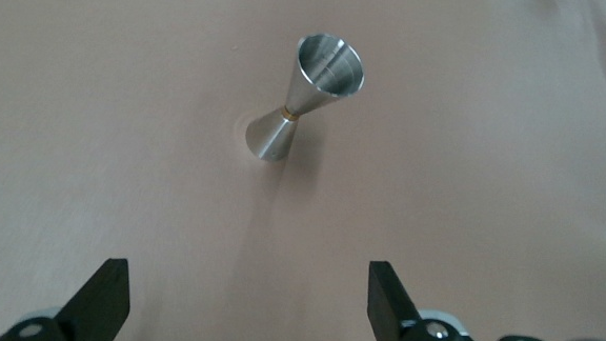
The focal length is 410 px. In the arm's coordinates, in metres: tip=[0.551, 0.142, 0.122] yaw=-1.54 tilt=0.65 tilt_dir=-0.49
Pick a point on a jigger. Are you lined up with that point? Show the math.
Jigger: at (327, 75)
Spot straight below the gripper: (196, 287)
Offset right in the picture ≈ 0.069 m
Offset up in the picture ≈ 0.134 m
Picture right, in the arm's axes = (cos(yaw), sin(yaw)) = (cos(-1.54), sin(-1.54)) = (0.031, -1.000)
Picture up, in the arm's axes = (-sin(yaw), cos(yaw)) = (1.000, 0.031)
Move = offset right × picture right + offset up × picture up = 0.069 × (0.031, -1.000) + 0.134 × (1.000, 0.031) = (0.136, -0.065) m
Goal = tip + move = (0.551, 0.142) + (0.136, -0.065) = (0.687, 0.077) m
Distance to move = √(0.136² + (-0.065)²) = 0.151 m
Lined up (within 0.02 m)? 0.151 ≥ 0.02, so no
